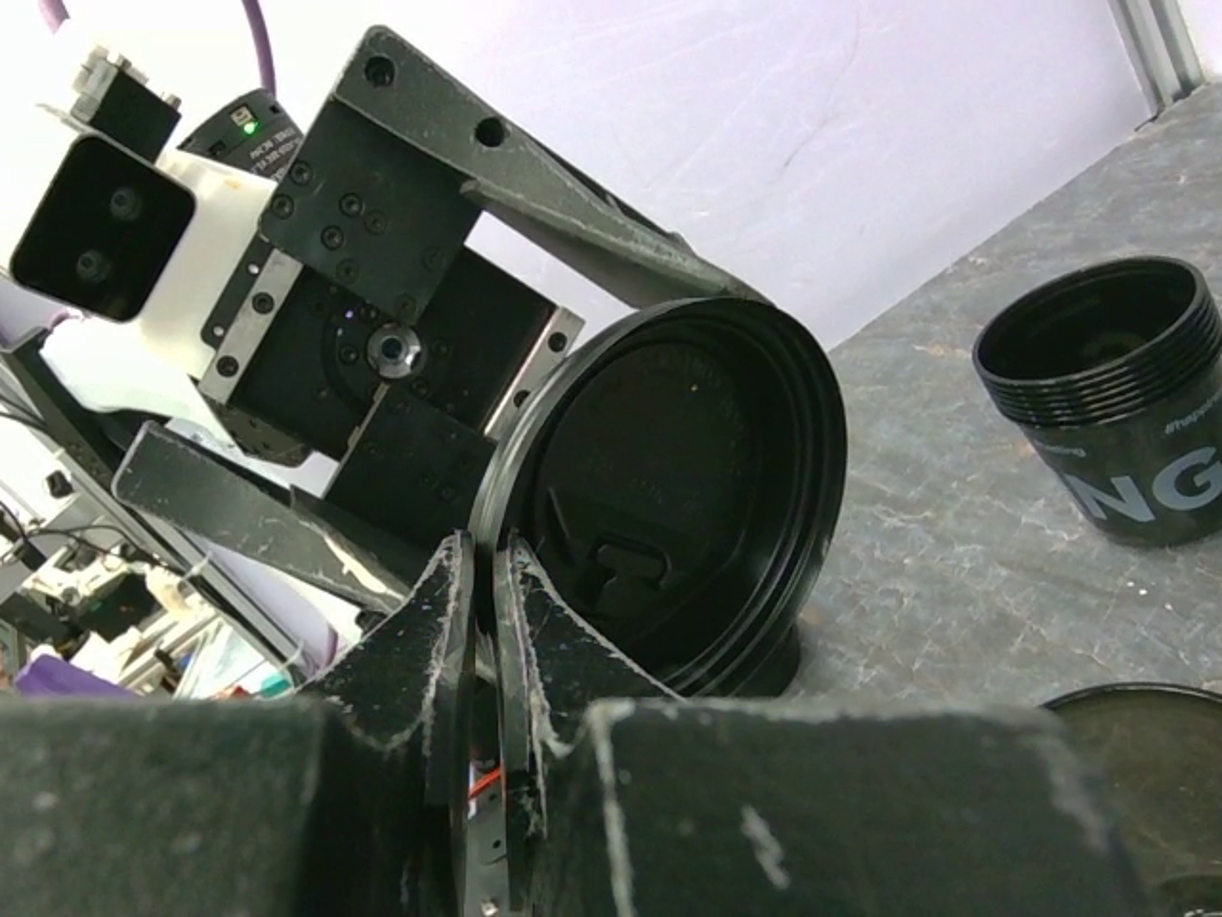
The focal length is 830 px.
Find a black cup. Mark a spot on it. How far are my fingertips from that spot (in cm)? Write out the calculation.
Where the fingertips would meet: pixel (485, 554), depth: about 15.0 cm
Black cup: pixel (1114, 367), depth: about 33.1 cm
Forward = object depth - fingertip depth = 33.1 - 15.0 = 18.1 cm
Right of the fingertips: about 25.2 cm
Down from the fingertips: about -5.5 cm
Total distance = sqrt(forward^2 + right^2 + down^2) = sqrt(18.1^2 + 25.2^2 + (-5.5)^2) = 31.5 cm
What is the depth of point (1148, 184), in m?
0.624
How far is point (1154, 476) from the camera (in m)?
0.358
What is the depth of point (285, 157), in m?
0.285
